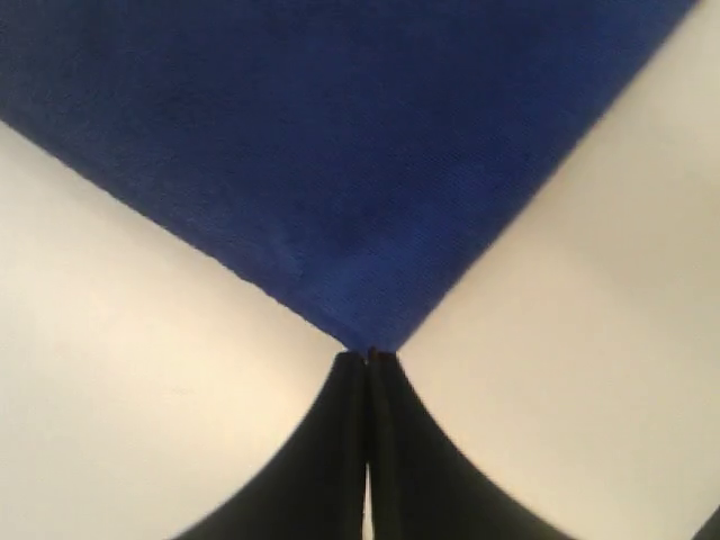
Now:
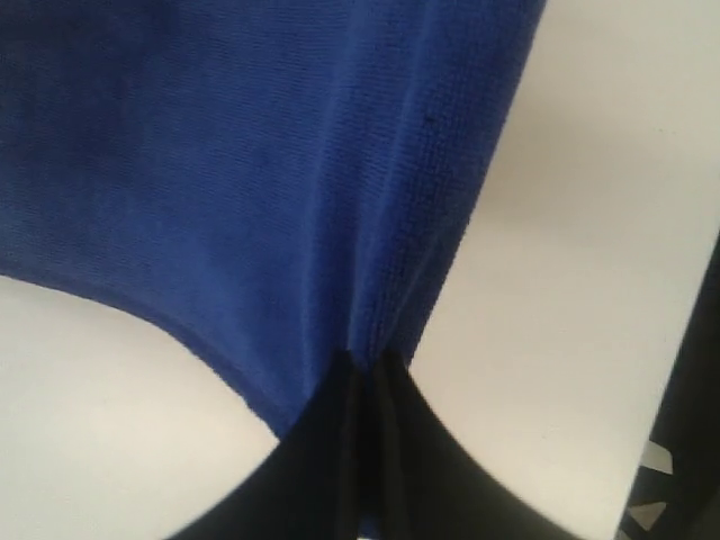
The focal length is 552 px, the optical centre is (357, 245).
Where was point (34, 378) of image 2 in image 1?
[101, 347]
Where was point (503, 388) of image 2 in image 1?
[560, 495]
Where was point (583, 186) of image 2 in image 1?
[714, 323]
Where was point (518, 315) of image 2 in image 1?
[603, 429]
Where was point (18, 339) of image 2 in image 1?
[99, 300]
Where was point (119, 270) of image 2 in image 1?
[237, 264]
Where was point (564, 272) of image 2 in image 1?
[662, 401]
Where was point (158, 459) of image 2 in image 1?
[200, 467]
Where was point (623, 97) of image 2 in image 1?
out of view
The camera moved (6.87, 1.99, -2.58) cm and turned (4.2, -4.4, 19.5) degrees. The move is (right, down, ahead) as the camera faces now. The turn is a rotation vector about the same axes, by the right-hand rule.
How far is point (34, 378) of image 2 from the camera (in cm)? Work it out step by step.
Match in image 1: (101, 347)
Lens distortion: small
Corrected for the turn = (101, 347) rotated by (-4.2, 4.4, -19.5) degrees = (200, 458)
Shift in x = 200 - 34 = 166 px
Pixels from centre = 200 - 357 = -157 px
Depth = (focal length · move right - pixels from centre · move ahead) / shift = (552 · 6.87 - (-157) · (-2.58)) / 166 = (3792.24 - 405.06) / 166 = 3387.18 / 166 = 20.4 cm
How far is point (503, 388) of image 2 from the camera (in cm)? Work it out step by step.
Match in image 1: (560, 495)
Lens distortion: small
Corrected for the turn = (560, 495) rotated by (-4.2, 4.4, -19.5) degrees = (702, 459)
Shift in x = 702 - 503 = 199 px
Pixels from centre = 702 - 357 = 345 px
Depth = (focal length · move right - pixels from centre · move ahead) / shift = (552 · 6.87 - 345 · (-2.58)) / 199 = (3792.24 - (-890.1)) / 199 = 4682.34 / 199 = 23.5 cm
